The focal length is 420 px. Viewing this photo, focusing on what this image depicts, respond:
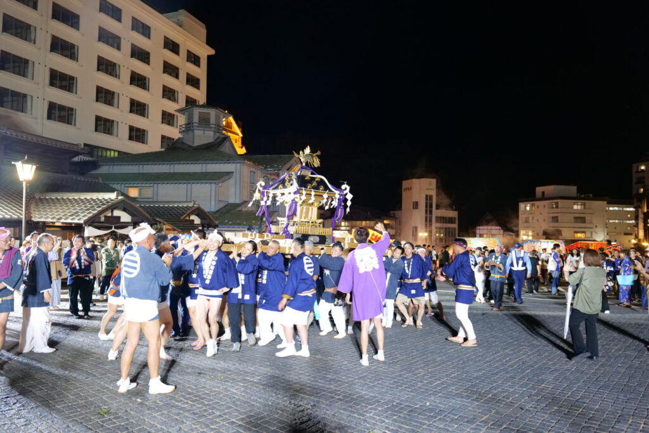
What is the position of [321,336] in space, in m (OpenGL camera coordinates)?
(-0.07, -2.44, -8.59)

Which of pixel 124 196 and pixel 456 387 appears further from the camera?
pixel 124 196

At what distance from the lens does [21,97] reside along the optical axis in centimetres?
2994

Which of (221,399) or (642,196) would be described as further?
(642,196)

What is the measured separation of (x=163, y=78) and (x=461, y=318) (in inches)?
1680

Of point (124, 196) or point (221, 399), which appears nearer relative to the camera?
point (221, 399)

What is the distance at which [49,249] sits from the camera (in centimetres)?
700

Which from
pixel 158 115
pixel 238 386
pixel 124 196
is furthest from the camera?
pixel 158 115

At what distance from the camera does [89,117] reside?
115ft

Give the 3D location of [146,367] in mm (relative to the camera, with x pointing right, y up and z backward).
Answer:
(-2651, -2250, -6273)

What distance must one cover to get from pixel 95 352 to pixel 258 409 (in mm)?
3796

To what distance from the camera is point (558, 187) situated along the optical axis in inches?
2734

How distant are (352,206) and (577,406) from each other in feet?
194

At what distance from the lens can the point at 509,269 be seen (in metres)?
14.2

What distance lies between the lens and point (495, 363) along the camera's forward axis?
680cm

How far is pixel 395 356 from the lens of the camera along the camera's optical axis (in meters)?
7.06

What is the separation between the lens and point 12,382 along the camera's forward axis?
5.52m

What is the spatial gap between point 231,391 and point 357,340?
340 cm

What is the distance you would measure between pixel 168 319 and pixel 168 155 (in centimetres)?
2847

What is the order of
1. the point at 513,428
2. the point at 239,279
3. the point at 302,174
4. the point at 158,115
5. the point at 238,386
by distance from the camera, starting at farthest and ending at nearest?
the point at 158,115 → the point at 302,174 → the point at 239,279 → the point at 238,386 → the point at 513,428

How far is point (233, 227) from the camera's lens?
95.0 ft

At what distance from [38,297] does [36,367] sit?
4.01 ft

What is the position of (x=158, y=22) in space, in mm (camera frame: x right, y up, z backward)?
(-16438, 19162, -41562)
